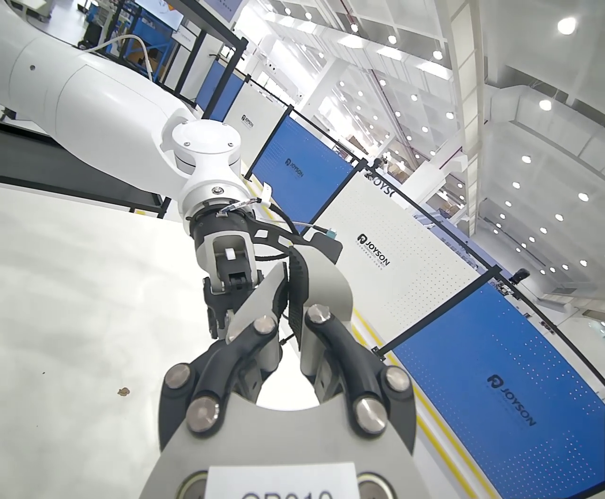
Operator: Please tell me the depth of pixel [458, 57] as seen from the camera. (Unit: metres)
Robot: 2.09
Operator: Quick check: how far is pixel [419, 53] from pixel [487, 364]? (Unit: metres)
Robot: 3.26
Operator: Camera-to-pixel [475, 429] range? (Unit: metres)
Robot: 1.19
Operator: Tell me the distance between the camera and pixel [487, 364]. (Unit: metres)
Robot: 1.15
Operator: How far back from the lens is pixel [531, 397]? (Unit: metres)
Robot: 1.05
Operator: From the camera's point of view, which is nearer: pixel [512, 230] or pixel [414, 39]?
Robot: pixel [414, 39]
Operator: What's the z-distance of pixel [419, 53] from the camera? (Unit: metres)
Robot: 2.64
